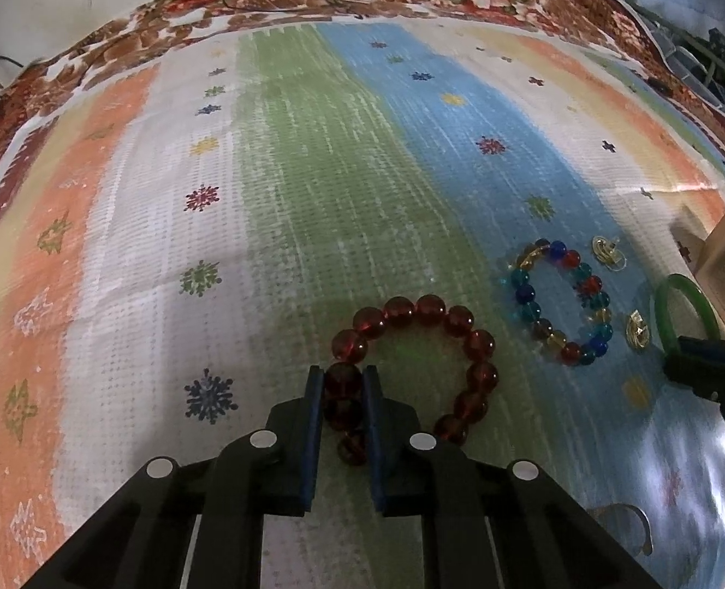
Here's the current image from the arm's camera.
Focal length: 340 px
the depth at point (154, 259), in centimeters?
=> 15.3 centimeters.
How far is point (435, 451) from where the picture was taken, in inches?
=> 2.9 inches.
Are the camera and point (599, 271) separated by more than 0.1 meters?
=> Yep.
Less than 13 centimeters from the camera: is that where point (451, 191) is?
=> Nope.
